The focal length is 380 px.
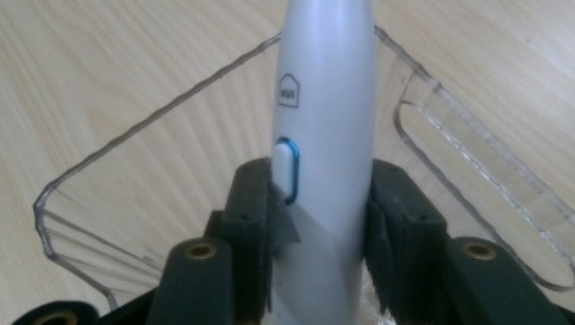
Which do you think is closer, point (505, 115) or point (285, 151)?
point (285, 151)

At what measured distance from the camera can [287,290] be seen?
3.63 inches

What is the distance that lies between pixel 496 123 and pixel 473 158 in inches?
1.09

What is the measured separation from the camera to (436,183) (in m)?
0.199

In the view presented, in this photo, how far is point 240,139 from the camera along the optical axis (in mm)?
212

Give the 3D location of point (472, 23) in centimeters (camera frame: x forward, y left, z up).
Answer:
(24.6, -11.8, 8.9)

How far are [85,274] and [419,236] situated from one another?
165mm

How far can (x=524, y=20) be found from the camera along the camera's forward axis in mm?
247

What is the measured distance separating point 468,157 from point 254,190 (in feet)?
0.523

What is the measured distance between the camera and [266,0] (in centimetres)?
25.6

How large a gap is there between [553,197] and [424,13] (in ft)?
0.446

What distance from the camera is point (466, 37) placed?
241 millimetres

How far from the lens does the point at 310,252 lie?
88 mm

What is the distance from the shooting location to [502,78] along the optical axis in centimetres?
22.7

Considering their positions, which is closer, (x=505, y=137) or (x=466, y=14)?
(x=505, y=137)

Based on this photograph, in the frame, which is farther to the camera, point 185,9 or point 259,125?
point 185,9

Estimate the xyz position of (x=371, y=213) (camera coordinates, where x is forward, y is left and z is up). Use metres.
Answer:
(0.089, -0.019, -0.012)
